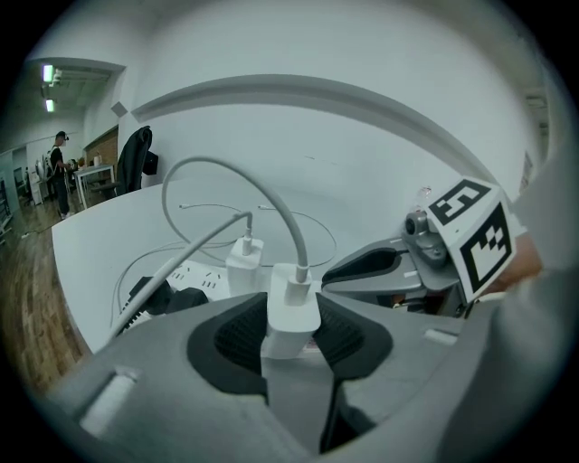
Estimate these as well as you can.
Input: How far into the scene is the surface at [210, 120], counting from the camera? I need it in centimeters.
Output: It's roughly 89.2 centimeters from the lens.
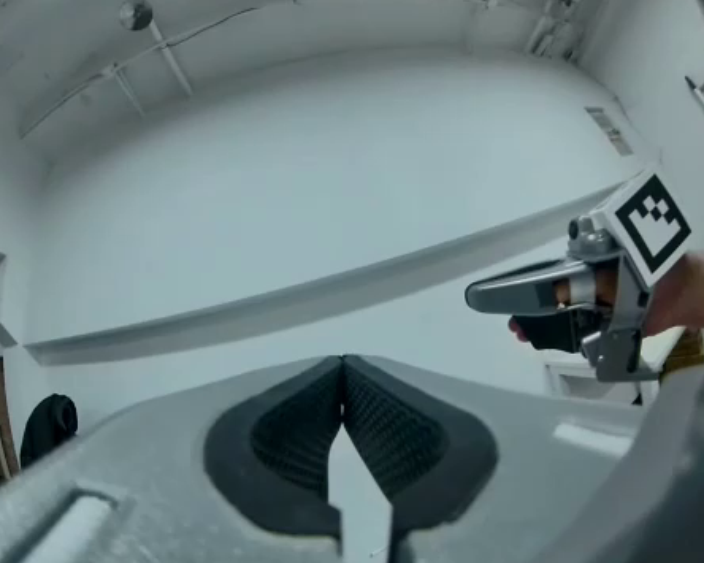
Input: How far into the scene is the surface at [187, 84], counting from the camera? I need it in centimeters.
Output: It's roughly 112.5 centimeters from the lens.
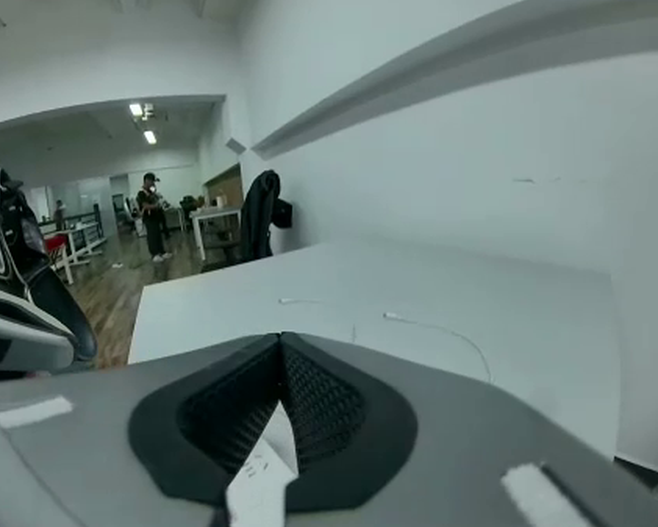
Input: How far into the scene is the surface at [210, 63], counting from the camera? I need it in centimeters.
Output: It's roughly 173.1 centimeters from the lens.
